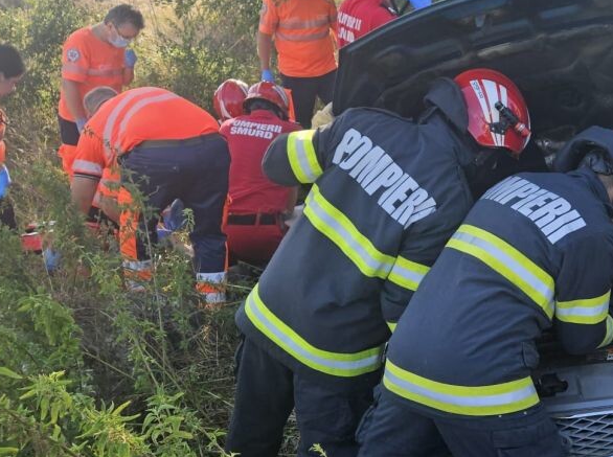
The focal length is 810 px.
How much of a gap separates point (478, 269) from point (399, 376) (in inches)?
16.6

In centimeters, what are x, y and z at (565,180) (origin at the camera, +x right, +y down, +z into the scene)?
(81, -15, 254)

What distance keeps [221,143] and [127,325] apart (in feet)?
5.24

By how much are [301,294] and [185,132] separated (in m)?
1.76

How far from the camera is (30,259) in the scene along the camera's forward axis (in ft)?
12.9

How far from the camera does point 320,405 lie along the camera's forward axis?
2.88m

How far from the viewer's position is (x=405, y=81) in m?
3.10

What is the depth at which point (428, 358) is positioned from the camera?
2.44 metres

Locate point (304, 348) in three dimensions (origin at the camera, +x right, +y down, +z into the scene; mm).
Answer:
(-5, 418, 2821)

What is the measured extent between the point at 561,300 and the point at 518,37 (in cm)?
99

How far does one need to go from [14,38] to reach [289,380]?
7058mm

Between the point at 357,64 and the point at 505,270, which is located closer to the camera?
the point at 505,270

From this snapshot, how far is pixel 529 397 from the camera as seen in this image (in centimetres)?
237

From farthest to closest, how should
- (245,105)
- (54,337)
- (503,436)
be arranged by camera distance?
(245,105)
(54,337)
(503,436)

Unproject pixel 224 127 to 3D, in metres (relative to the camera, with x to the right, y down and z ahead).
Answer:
(-0.49, -0.61, 4.91)

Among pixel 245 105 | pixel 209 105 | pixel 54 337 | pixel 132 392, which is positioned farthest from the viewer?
pixel 209 105

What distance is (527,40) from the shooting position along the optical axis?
285cm

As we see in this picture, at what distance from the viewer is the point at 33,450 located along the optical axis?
2.33 meters

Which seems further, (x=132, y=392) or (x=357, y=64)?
(x=132, y=392)

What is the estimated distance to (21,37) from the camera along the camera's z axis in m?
8.77

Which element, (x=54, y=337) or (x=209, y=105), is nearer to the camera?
(x=54, y=337)

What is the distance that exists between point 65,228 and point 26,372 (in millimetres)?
1001

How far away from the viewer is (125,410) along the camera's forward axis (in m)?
3.62
